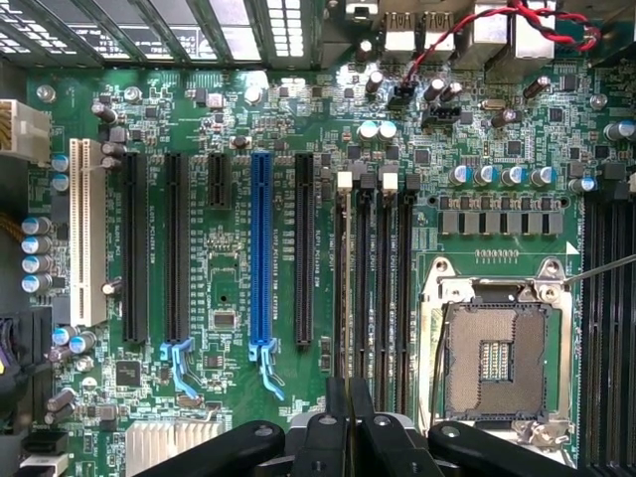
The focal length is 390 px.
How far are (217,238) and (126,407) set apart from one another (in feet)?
0.32

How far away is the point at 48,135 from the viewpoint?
0.19 metres

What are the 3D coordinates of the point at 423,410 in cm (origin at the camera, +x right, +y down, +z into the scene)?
(5.3, 8.4, 19.5)

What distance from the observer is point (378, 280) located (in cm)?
19.3

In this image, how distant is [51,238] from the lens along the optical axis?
18.9 centimetres

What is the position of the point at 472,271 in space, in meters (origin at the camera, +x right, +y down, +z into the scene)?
(0.078, 0.014, 0.195)

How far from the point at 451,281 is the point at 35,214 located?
20.8 cm

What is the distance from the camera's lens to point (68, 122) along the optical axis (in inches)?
7.48

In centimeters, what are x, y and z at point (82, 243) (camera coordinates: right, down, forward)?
(-10.8, 0.0, 17.9)

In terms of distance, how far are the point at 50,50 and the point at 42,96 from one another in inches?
1.02

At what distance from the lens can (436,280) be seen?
19.4cm

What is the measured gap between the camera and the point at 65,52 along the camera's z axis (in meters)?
0.17

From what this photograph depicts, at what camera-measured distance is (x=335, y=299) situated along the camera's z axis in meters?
0.19

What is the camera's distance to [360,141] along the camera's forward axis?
0.635ft

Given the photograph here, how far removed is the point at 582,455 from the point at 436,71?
0.680 ft

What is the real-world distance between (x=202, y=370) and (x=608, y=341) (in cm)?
20.5

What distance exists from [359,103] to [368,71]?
0.02 m

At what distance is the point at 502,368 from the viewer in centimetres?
19.5
